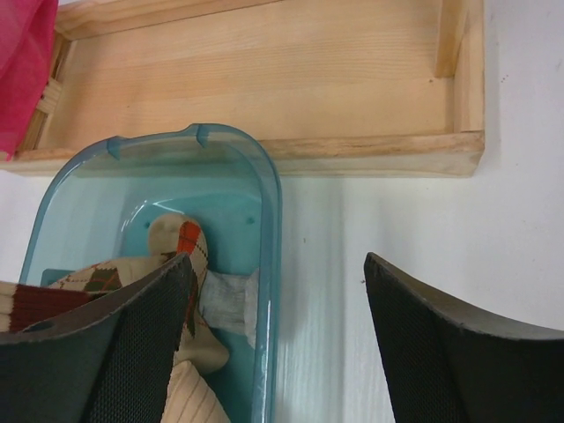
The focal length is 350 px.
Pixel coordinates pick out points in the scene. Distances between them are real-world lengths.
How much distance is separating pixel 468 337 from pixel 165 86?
0.447m

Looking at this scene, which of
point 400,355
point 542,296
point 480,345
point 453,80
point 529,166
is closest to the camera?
point 480,345

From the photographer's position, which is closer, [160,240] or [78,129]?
[160,240]

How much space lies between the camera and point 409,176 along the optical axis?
302mm

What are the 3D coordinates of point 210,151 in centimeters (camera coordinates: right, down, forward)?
(-6.2, -5.4, 30.4)

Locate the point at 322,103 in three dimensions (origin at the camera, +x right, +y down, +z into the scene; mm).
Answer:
(42, -110, 349)

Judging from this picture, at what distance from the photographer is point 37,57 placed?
0.457m

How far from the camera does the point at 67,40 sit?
51.8 centimetres

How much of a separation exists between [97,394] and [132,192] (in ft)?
1.205

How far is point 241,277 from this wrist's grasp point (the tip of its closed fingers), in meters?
0.183

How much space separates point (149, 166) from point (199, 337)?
17.9 centimetres

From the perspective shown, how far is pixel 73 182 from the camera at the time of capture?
0.340 metres

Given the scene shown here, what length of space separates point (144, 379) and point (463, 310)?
8.8 cm

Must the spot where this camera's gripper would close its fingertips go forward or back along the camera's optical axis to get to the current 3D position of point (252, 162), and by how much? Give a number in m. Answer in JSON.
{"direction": "forward", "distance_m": 0.116}

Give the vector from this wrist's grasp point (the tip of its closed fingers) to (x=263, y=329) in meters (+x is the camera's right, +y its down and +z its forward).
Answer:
(-0.009, 0.056, 0.077)

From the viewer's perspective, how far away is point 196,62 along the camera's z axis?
0.424 meters

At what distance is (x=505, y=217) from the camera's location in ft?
0.889

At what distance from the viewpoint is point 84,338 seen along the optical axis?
0.068 m

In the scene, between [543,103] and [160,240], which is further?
[160,240]

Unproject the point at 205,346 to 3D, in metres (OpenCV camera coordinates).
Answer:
(-0.064, 0.115, 0.293)

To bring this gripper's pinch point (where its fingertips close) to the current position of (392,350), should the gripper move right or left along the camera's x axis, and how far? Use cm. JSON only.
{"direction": "right", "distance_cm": 3.8}

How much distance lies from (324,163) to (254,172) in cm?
6.8

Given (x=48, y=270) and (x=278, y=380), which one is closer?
(x=278, y=380)

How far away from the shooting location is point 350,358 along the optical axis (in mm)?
282

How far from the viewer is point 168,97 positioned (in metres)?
0.424

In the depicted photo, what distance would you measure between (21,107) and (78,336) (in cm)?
50.9

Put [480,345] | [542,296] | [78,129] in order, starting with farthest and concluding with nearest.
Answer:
[78,129] → [542,296] → [480,345]
